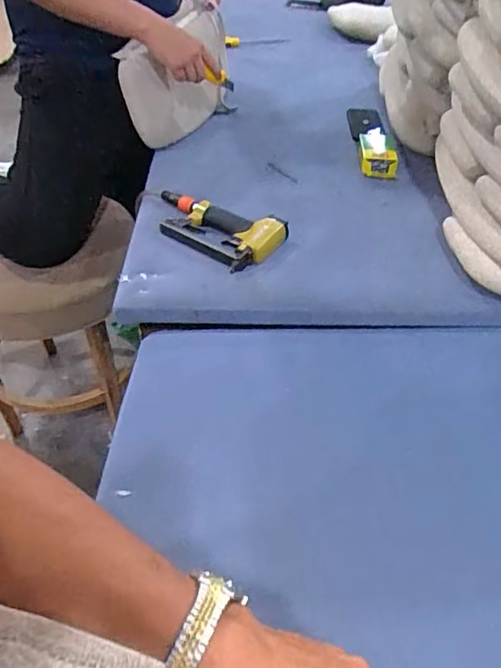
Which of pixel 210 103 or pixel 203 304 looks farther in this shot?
pixel 210 103

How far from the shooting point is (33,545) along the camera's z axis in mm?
309

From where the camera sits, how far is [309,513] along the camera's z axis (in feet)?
2.27

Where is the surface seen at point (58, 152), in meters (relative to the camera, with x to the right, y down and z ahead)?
(-0.482, -0.461, 1.342)

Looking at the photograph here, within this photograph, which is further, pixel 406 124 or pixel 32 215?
pixel 32 215

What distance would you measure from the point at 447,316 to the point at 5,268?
942 mm

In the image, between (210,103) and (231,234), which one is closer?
(231,234)

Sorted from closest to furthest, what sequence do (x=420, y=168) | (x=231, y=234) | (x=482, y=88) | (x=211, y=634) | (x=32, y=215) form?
1. (x=211, y=634)
2. (x=482, y=88)
3. (x=231, y=234)
4. (x=420, y=168)
5. (x=32, y=215)

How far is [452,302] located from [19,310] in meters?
0.89

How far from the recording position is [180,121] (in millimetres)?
1251

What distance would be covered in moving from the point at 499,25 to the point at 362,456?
2.183 ft

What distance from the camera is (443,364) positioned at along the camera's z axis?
816 mm

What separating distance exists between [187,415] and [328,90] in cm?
109.5

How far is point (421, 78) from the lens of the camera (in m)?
1.09

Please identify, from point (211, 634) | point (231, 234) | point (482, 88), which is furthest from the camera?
point (231, 234)

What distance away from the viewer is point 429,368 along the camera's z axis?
814 mm

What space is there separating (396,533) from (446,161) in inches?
26.85

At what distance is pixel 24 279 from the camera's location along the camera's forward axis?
118.7 cm

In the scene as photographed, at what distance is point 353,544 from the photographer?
0.66m

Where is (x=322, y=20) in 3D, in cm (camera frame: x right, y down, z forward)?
(25.4, -110.7, 177.1)

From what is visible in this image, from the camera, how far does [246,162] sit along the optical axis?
123.7cm

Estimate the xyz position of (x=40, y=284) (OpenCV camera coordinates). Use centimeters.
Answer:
(-45.2, -11.0, 118.1)

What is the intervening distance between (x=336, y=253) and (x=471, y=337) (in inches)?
10.88
